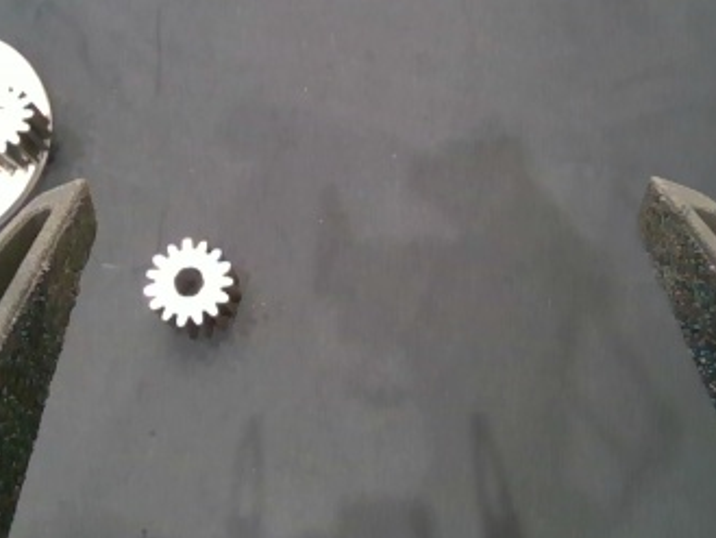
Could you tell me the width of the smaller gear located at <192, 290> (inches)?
approximately 1.6 inches
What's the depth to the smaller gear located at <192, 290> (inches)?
approximately 13.7 inches
